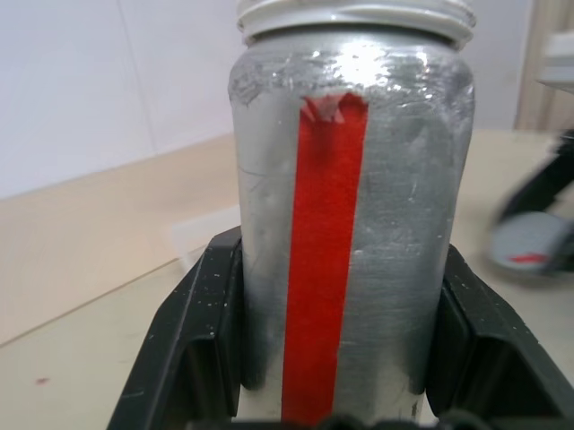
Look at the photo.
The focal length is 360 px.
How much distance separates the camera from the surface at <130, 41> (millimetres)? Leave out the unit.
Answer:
633
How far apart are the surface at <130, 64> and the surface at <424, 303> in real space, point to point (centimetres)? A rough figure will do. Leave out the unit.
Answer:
72
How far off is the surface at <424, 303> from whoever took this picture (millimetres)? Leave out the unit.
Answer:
63
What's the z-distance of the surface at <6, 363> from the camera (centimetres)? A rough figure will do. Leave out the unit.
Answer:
21
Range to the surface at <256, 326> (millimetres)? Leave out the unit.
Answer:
68
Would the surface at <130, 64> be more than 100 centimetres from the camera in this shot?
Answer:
no
